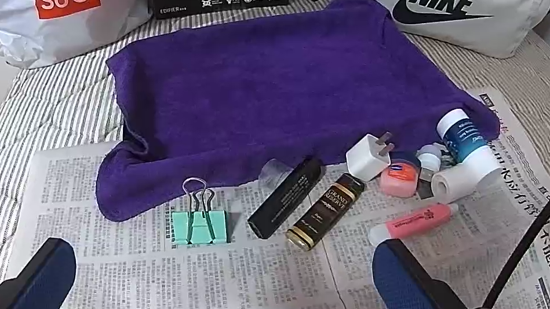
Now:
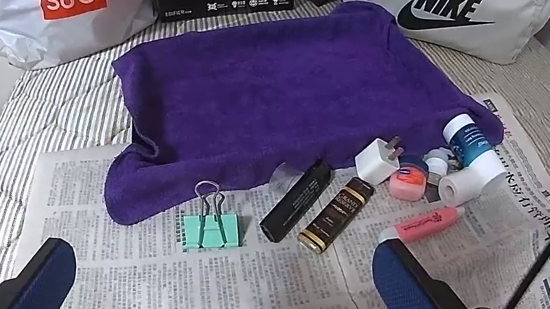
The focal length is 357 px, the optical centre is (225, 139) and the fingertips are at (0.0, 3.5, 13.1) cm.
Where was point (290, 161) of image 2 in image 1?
[280, 157]
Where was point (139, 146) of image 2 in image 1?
[130, 143]
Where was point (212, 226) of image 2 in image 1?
[200, 222]
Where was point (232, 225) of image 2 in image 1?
[221, 221]
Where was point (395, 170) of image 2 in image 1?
[386, 166]
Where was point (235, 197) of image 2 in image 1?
[224, 193]
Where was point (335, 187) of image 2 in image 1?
[326, 183]
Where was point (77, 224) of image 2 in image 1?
[69, 221]
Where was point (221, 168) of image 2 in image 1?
[210, 165]
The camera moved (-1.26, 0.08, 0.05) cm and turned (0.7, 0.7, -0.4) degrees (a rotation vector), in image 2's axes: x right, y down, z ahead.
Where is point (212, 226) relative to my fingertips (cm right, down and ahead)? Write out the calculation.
Match in image 1: (200, 222)
Lens distortion: small
Without the rotation = (200, 222) rotated by (-0.7, -0.7, 0.4) degrees = (195, 226)
Parallax in x = 195 - 212 = -17 px
Pixels from centre = 195 - 225 = -30 px
Depth = (focal length * move right - pixels from centre * move ahead) / parallax = (357 * (-1.26) - (-30) * 0.05) / (-17) = (-449.82 - (-1.5)) / (-17) = -448.32 / (-17) = 26.4 cm
Right of the camera = (x - centre x) * depth / focal length = (212 - 225) * 26.4 / 357 = -1.0 cm
Down from the camera = (y - centre y) * depth / focal length = (226 - 139) * 26.4 / 357 = 6.4 cm
Offset = (right, down, depth) - fingertips = (-1.0, 6.4, 26.4) - (0.0, 3.5, 13.1) = (-1.0, 2.9, 13.3) cm
Is that point where the fingertips would close? no
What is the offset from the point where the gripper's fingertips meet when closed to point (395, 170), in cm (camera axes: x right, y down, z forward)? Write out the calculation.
Match in image 1: (386, 166)
Lens distortion: too large to triangulate
Depth: about 27.8 cm
Right of the camera: about 14.5 cm
Down from the camera: about 2.6 cm
Offset = (right, down, depth) - fingertips = (14.5, 2.6, 27.8) - (0.0, 3.5, 13.1) = (14.5, -0.9, 14.7) cm
Is that point where the fingertips would close? no
